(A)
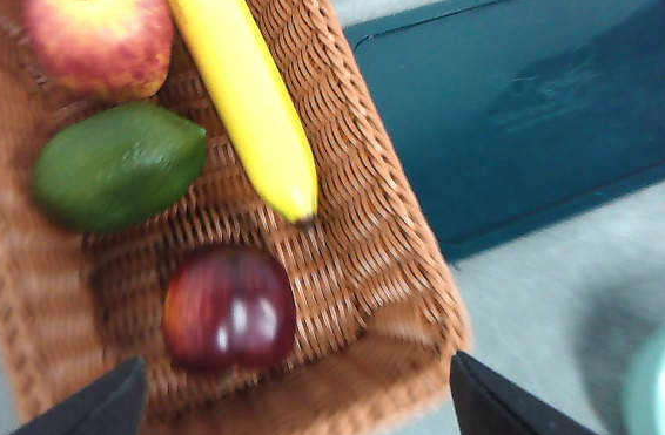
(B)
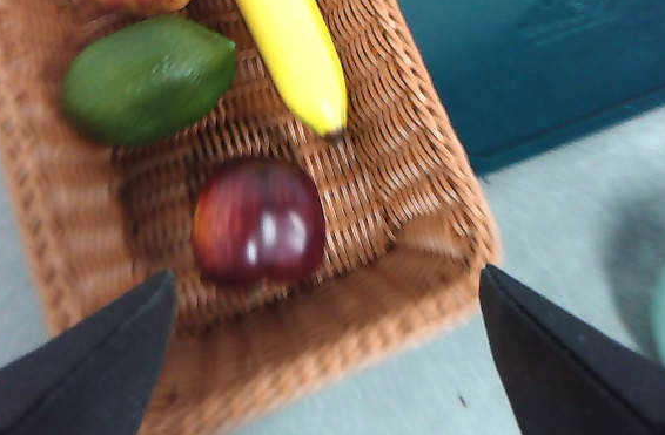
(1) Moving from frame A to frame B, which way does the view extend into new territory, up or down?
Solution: down
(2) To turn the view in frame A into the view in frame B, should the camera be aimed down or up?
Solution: down
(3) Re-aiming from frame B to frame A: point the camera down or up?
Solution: up
